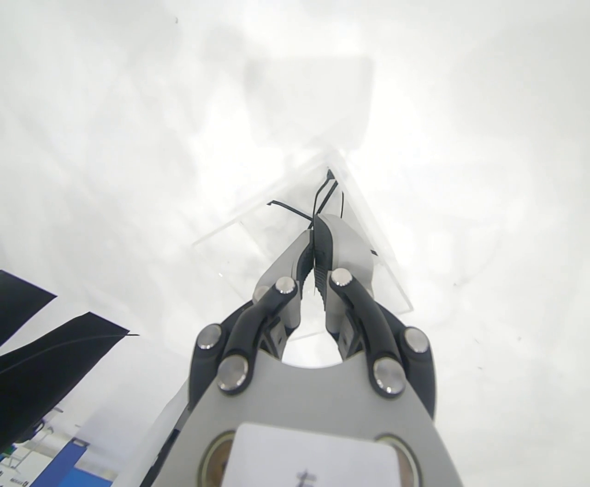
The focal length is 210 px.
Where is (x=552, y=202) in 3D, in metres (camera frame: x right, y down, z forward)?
(0.134, -0.014, 0.114)

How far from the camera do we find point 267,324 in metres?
0.074

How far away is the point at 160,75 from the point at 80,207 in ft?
0.461

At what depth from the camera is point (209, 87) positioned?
0.378 ft

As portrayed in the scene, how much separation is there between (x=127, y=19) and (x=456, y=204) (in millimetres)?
207

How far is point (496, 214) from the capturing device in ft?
0.400

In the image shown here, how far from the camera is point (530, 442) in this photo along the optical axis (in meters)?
0.220

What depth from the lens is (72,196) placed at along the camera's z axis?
0.168m

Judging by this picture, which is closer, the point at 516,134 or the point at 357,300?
the point at 357,300

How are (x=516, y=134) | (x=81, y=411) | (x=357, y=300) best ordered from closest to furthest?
1. (x=357, y=300)
2. (x=516, y=134)
3. (x=81, y=411)

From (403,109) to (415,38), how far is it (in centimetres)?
2.7

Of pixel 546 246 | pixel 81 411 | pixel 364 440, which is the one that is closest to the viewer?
pixel 364 440

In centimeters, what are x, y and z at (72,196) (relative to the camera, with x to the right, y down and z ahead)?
(-19.7, -2.6, 16.8)

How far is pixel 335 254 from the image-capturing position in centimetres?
9.8

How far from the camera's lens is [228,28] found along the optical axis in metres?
0.102

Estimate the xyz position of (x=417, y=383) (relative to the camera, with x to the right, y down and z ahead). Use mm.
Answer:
(30, 44, 59)

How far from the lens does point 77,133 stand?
14.1 cm

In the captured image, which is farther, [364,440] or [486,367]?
[486,367]

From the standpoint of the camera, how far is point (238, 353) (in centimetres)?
6.3

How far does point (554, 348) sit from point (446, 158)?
7.13 inches

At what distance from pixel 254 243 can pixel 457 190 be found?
14.0 centimetres

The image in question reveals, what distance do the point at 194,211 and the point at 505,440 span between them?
398 mm

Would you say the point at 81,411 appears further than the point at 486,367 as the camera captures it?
Yes
